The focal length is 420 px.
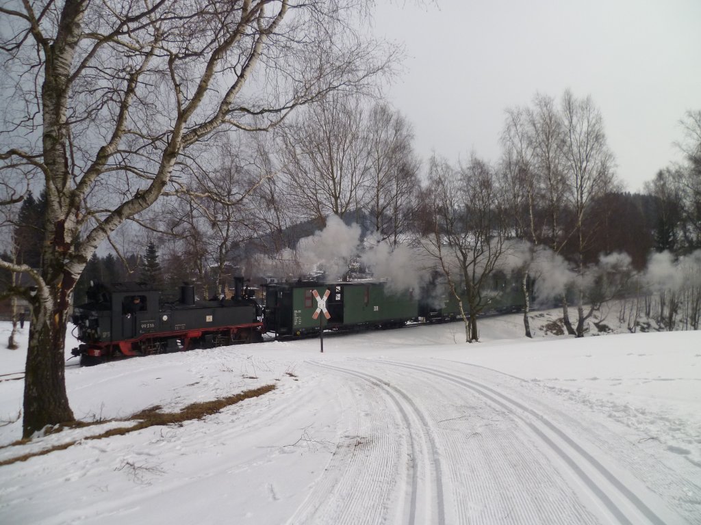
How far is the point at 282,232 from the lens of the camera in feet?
25.9

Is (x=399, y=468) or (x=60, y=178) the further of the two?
(x=60, y=178)

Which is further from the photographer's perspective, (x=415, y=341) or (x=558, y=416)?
(x=415, y=341)

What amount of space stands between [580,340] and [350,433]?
43.9 feet

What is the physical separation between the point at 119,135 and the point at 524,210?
21.4 metres

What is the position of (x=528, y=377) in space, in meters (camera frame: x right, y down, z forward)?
(3.43, 2.23, 8.02)

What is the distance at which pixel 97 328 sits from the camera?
13.9 metres

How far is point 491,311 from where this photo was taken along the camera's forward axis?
30250mm

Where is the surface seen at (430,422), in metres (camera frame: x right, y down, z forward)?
(1.00, 2.01, 5.21)

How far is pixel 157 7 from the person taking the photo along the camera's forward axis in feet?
15.4

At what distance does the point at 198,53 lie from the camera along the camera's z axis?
525cm

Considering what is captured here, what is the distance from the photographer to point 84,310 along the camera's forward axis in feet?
47.9

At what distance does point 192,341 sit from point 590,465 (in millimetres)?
15884

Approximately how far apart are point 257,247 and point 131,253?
4.18m

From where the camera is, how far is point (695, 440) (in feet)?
13.4

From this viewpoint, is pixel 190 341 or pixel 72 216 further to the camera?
pixel 190 341

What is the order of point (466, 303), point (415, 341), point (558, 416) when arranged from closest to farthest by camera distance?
point (558, 416) < point (415, 341) < point (466, 303)

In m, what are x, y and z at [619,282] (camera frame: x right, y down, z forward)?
(16.30, 1.22, 25.11)

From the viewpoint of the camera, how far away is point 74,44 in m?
5.52

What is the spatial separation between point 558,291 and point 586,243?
334 centimetres

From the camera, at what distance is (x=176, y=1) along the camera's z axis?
517 cm

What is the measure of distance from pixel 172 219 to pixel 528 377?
24.9 ft

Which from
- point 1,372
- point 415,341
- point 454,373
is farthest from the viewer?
point 415,341
